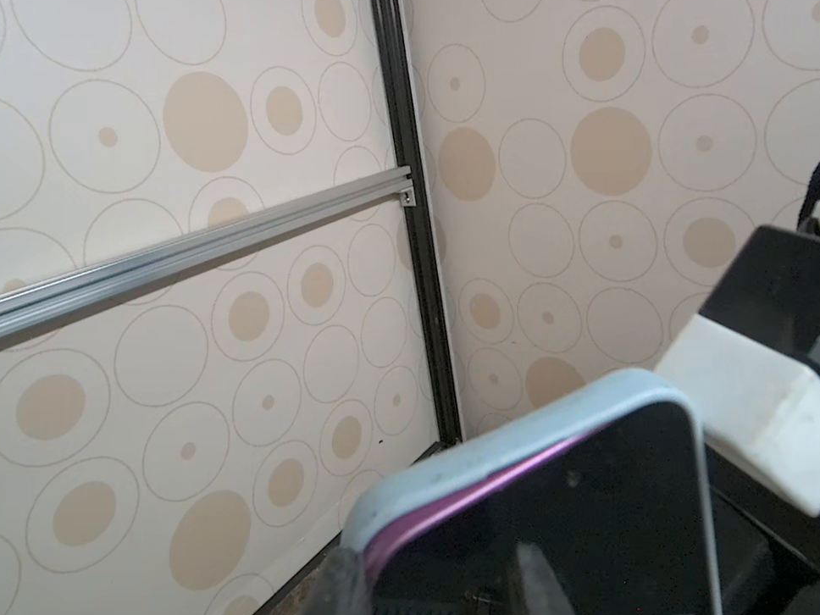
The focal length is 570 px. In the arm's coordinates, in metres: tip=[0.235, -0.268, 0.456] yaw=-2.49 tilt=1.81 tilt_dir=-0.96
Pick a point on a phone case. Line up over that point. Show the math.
Phone case: at (506, 443)
Where the gripper would land: (427, 580)
Offset right in the image ~ 0.017 m
Offset up in the image ~ 0.014 m
Image right, in the arm's axes = (cos(yaw), sin(yaw)) = (cos(-2.49), sin(-2.49)) = (-0.795, -0.606)
Image up, in the arm's axes = (-sin(yaw), cos(yaw)) = (0.606, -0.795)
Move = offset right * image right + offset up * image up = 0.017 * (-0.795, -0.606) + 0.014 * (0.606, -0.795) = (-0.005, -0.021) m
Target = tip + move = (0.235, -0.268) + (-0.005, -0.021) = (0.230, -0.289) m
Length of the move = sqrt((-0.005)**2 + (-0.021)**2) = 0.022 m
Already lined up (within 0.02 m)? 0.022 >= 0.02, so no
